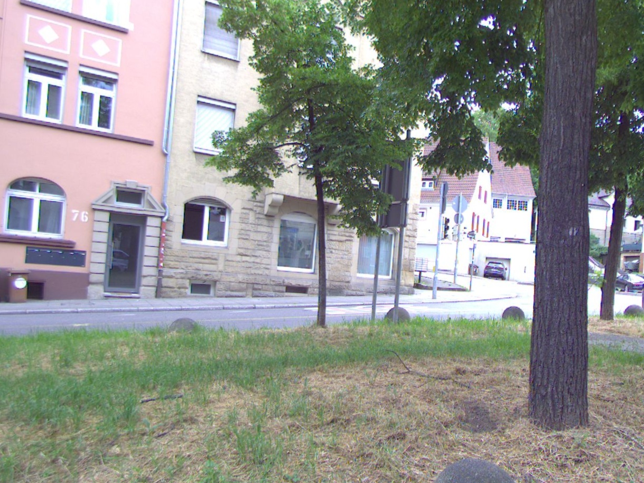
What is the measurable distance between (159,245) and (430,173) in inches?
497

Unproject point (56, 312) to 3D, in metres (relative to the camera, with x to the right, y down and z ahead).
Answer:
(-6.33, 1.65, 12.87)

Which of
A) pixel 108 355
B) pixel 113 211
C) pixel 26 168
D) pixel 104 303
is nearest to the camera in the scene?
pixel 108 355

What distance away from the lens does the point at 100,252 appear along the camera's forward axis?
16.4 metres

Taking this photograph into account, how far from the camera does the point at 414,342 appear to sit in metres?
6.30

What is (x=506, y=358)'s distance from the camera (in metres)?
6.02

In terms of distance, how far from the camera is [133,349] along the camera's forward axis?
243 inches

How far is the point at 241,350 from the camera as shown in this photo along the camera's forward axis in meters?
6.00

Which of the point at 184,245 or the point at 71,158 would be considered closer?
the point at 71,158

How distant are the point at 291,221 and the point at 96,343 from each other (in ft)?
45.1

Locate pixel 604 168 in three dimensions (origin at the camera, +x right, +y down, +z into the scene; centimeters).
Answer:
(631, -157, 1129)

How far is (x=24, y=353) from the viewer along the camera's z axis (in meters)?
5.86

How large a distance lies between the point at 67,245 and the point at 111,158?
9.32ft

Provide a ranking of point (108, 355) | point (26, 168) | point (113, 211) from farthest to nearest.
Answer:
point (113, 211), point (26, 168), point (108, 355)

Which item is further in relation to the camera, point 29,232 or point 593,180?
point 29,232

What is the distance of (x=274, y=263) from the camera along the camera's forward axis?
63.1 ft

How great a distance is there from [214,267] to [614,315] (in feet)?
40.2

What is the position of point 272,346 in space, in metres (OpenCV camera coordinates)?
(-0.60, 1.24, 6.40)

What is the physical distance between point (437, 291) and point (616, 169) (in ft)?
34.5

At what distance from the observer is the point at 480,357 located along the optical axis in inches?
235

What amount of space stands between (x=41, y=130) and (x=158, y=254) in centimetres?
468

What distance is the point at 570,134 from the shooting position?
3951mm

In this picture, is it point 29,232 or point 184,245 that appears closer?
point 29,232
